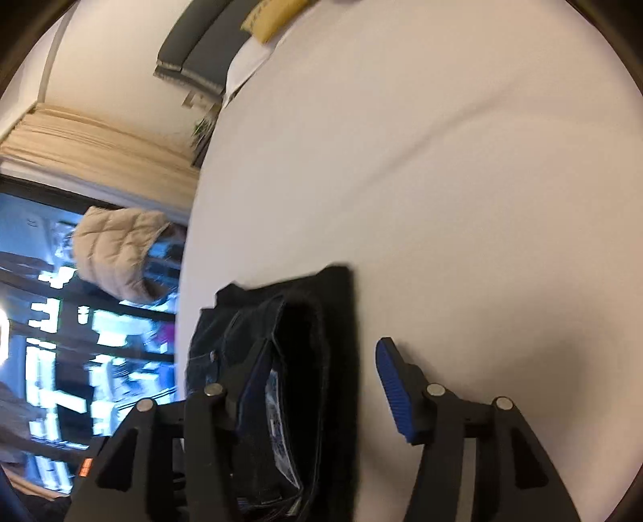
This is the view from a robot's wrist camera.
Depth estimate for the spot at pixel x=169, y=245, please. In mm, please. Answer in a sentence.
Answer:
From the lens, the spot at pixel x=169, y=245 is about 1254 mm away.
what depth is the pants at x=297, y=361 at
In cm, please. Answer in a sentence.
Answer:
The pants at x=297, y=361 has a depth from the camera of 12.8 cm.
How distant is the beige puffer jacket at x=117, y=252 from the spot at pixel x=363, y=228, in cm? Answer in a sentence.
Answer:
distance from the spot at pixel x=363, y=228 to the beige puffer jacket at x=117, y=252 is roughly 133.9 cm
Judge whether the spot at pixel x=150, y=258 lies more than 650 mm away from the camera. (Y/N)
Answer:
Y
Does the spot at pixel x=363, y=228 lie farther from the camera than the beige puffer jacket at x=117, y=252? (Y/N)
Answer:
N
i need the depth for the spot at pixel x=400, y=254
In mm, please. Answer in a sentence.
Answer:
Along the camera's viewing axis, the spot at pixel x=400, y=254 is 136 mm out.
